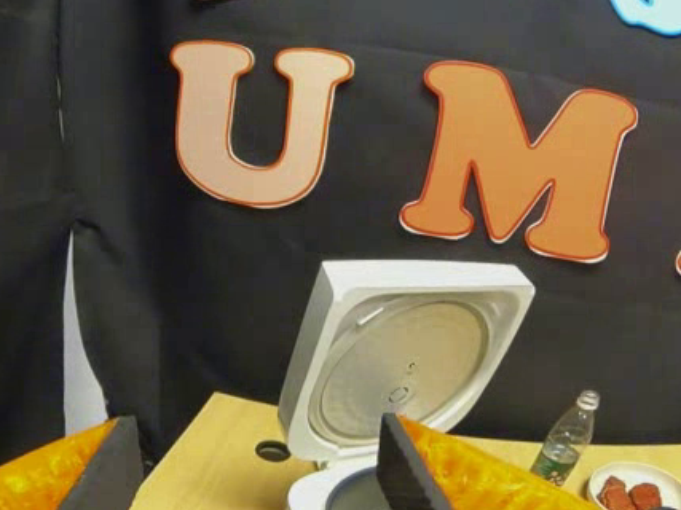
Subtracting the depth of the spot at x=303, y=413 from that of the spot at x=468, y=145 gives 32.6 centimetres.
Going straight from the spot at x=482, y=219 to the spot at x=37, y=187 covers 77.8 centimetres.
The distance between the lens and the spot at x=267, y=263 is 88.8 centimetres.
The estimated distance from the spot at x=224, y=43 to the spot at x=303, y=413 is 68.2 centimetres.
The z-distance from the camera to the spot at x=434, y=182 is 78.4 centimetres.
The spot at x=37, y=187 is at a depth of 79.8 centimetres.
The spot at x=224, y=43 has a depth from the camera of 77.8 centimetres.
